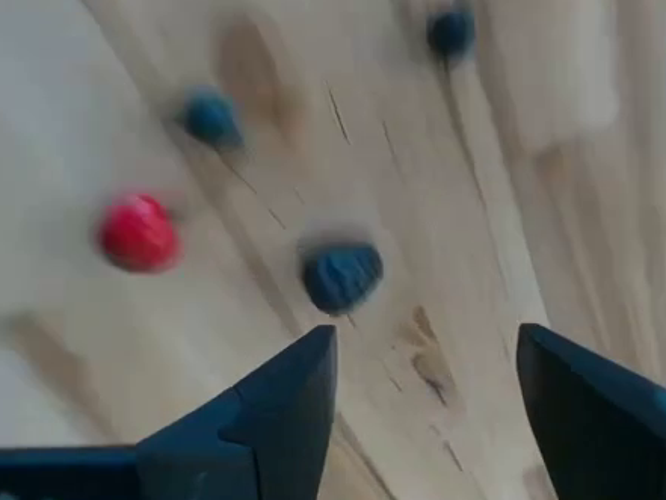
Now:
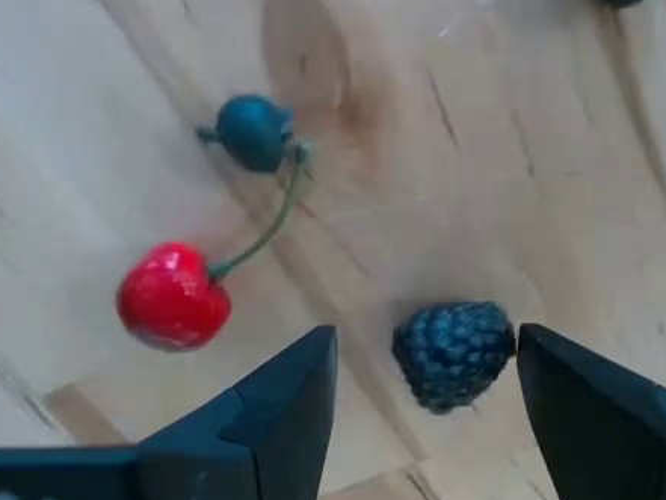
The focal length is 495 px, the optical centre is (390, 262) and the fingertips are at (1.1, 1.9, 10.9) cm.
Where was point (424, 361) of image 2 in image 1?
[326, 289]
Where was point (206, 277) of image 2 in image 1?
[169, 222]
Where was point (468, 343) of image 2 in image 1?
[356, 276]
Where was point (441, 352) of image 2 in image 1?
[338, 283]
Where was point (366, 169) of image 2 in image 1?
[284, 154]
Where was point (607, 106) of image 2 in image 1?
[440, 121]
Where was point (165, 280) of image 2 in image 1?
[141, 222]
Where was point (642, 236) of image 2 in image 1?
[461, 208]
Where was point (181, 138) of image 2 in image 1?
[149, 121]
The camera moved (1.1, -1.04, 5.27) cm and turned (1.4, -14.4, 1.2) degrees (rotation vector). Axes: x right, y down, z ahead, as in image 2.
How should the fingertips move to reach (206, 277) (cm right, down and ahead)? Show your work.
Same point in image 1: (169, 222)
Lens distortion: small
With the camera's turn undone = (169, 222) rotated by (-1.4, 14.4, -1.2) degrees = (305, 240)
Parallax in x = 305 - 206 = 99 px
Pixels from centre = 305 - 390 = -85 px
Depth = (focal length * move right - pixels from centre * move ahead) / parallax = (495 * 1.1 - (-85) * 5.27) / 99 = (544.5 - (-447.95)) / 99 = 992.45 / 99 = 10.0 cm
Right of the camera = (x - centre x) * depth / focal length = (206 - 390) * 10.0 / 495 = -3.7 cm
Down from the camera = (y - centre y) * depth / focal length = (277 - 262) * 10.0 / 495 = 0.3 cm
Offset = (right, down, depth) - fingertips = (-3.7, 0.3, 10.0) - (1.1, 1.9, 10.9) = (-4.8, -1.6, -0.9) cm
Would closing now pinch that exact spot? maybe
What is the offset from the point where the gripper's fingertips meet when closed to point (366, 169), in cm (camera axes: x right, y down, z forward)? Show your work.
Same point in image 1: (284, 154)
Lens distortion: small
With the camera's turn undone = (284, 154) rotated by (-1.4, 14.4, -1.2) degrees = (408, 170)
Parallax in x = 408 - 366 = 42 px
Pixels from centre = 408 - 390 = 18 px
Depth = (focal length * move right - pixels from centre * move ahead) / parallax = (495 * 1.1 - 18 * 5.27) / 42 = (544.5 - 94.86) / 42 = 449.64 / 42 = 10.7 cm
Right of the camera = (x - centre x) * depth / focal length = (366 - 390) * 10.7 / 495 = -0.5 cm
Down from the camera = (y - centre y) * depth / focal length = (169 - 262) * 10.7 / 495 = -2.0 cm
Offset = (right, down, depth) - fingertips = (-0.5, -2.0, 10.7) - (1.1, 1.9, 10.9) = (-1.6, -3.9, -0.2) cm
Would closing now pinch that exact spot? no
